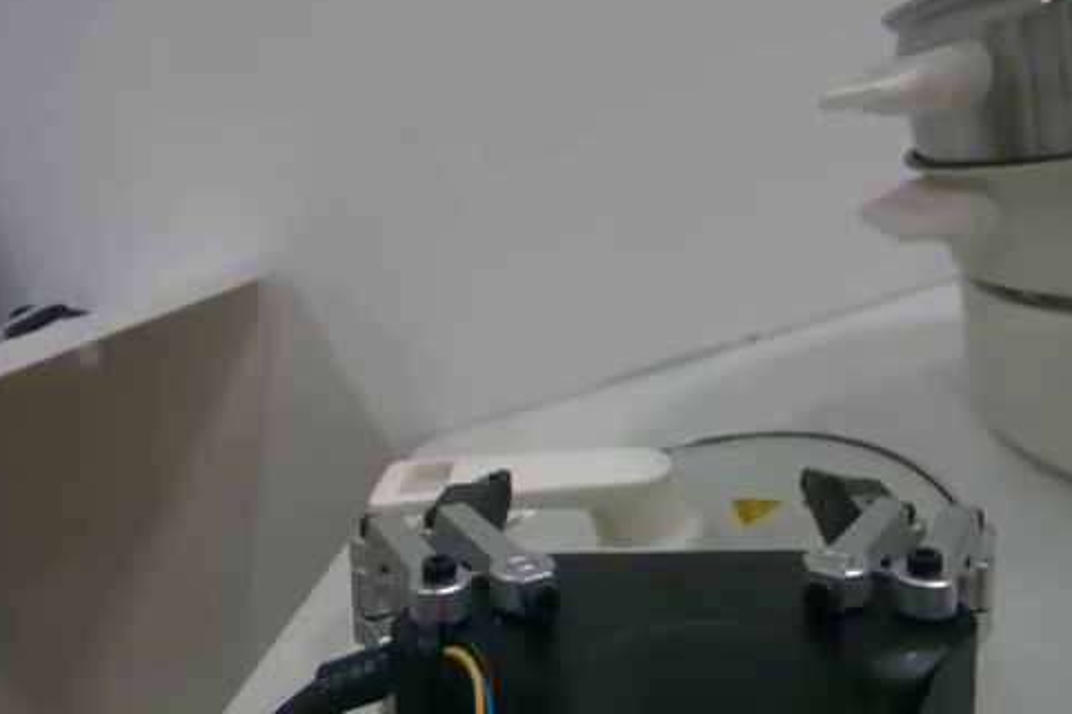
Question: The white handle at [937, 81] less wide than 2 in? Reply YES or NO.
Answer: YES

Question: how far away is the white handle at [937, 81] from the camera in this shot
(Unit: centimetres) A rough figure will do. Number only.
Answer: 28

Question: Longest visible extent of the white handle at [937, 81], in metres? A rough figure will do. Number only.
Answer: 0.08

